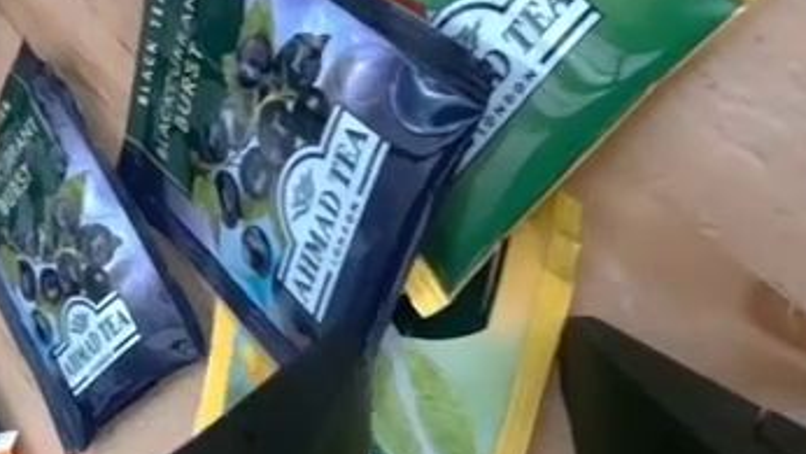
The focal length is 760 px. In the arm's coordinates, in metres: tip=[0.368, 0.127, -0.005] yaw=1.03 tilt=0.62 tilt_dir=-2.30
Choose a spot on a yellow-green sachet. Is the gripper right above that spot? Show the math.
Yellow-green sachet: pixel (455, 413)
Going straight down, the gripper lands at: (481, 348)
Error right in the picture ≈ -0.002 m
Error up in the picture ≈ -0.009 m
Picture right, in the arm's axes = (cos(yaw), sin(yaw)) = (cos(1.03), sin(1.03)) = (0.515, 0.857)
Picture up, in the arm's axes = (-sin(yaw), cos(yaw)) = (-0.857, 0.515)
Move = error right · picture right + error up · picture up = -0.002 · (0.515, 0.857) + (-0.009) · (-0.857, 0.515) = (0.007, -0.006) m
New position = tip + move = (0.368, 0.127) + (0.007, -0.006) = (0.375, 0.121) m
Length of the move = √(0.007² + (-0.006)²) = 0.009 m
Lined up (within 0.02 m)? 0.009 < 0.02, so yes
